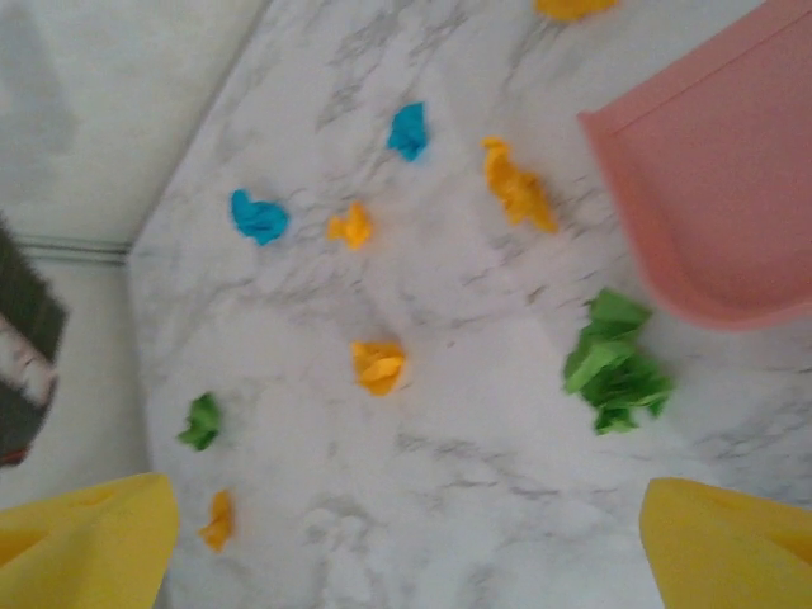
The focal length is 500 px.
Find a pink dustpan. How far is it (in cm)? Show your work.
Location: (703, 151)
Edge pixels: (695, 50), (695, 322)
Size in the image = 322 - 50 = 272 px
Actual size: about 12.0 cm
Depth = focal length * actual size / size in the image = 500 * 12.0 / 272 = 22.1 cm
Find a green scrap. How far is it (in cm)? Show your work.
Location: (618, 379)
Edge pixels: (593, 301), (631, 428)
Size in the image = sqrt((631 - 593)^2 + (428 - 301)^2) = 133 px
Actual size: about 5.9 cm
Depth = focal length * actual size / size in the image = 500 * 5.9 / 133 = 22.2 cm
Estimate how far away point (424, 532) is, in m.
0.34
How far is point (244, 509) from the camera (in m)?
0.52
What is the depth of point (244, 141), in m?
0.53
